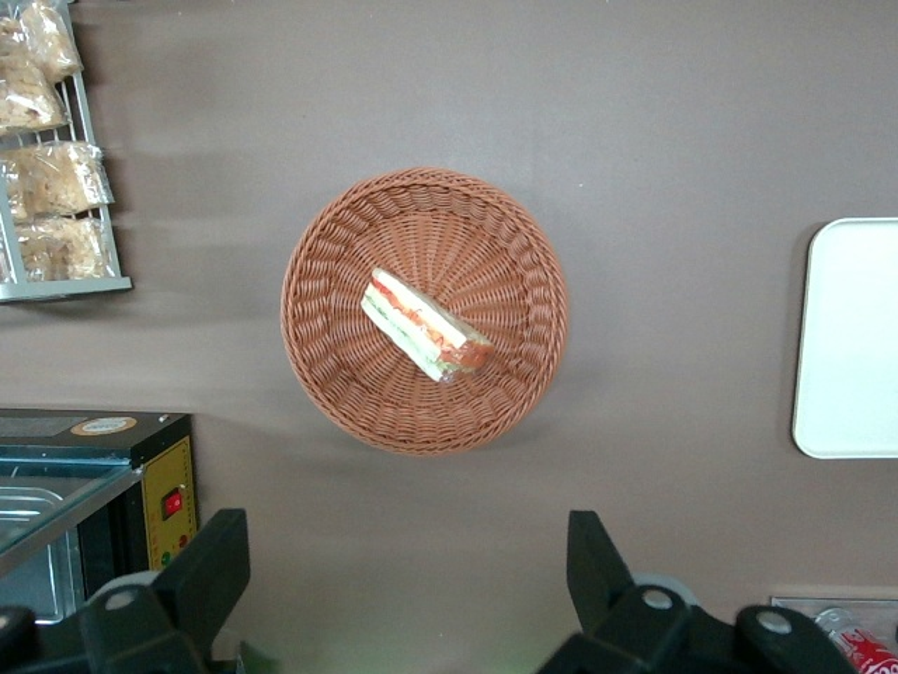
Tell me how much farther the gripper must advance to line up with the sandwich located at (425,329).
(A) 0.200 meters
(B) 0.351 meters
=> B
